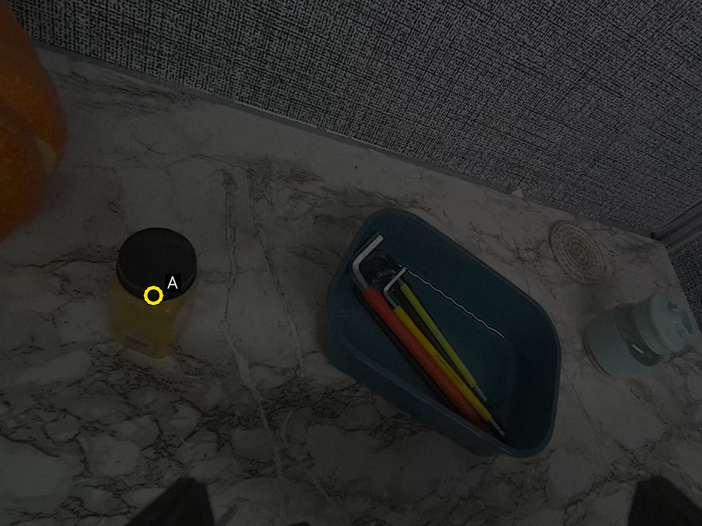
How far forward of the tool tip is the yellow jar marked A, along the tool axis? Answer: 16.1 cm
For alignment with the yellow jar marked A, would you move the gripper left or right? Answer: left
